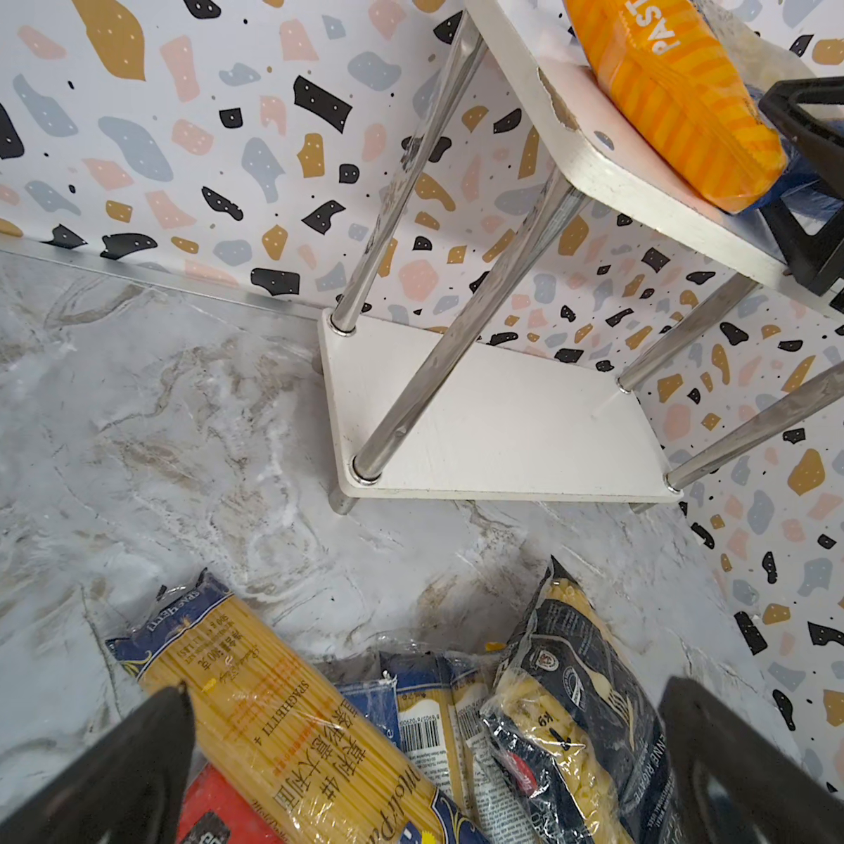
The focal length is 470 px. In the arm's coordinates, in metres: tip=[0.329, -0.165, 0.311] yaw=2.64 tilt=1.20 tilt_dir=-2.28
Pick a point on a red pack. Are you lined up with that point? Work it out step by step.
Red pack: at (221, 819)
Spot straight below the gripper: (197, 816)
Gap right in the picture ≈ 0.010 m
Gap up in the picture ≈ -0.003 m
Picture right, in the arm's axes = (cos(yaw), sin(yaw)) = (cos(2.64), sin(2.64)) = (-0.877, 0.481)
Picture up, in the arm's axes = (-sin(yaw), cos(yaw)) = (-0.481, -0.877)
Move = gap right * picture right + gap up * picture up = 0.010 * (-0.877, 0.481) + (-0.003) * (-0.481, -0.877) = (-0.007, 0.007) m
Goal = tip + move = (0.329, -0.165) + (-0.007, 0.007) = (0.322, -0.158) m
Distance to move = sqrt((-0.007)^2 + 0.007^2) = 0.010 m
Lined up (within 0.02 m)? 0.010 < 0.02, so yes
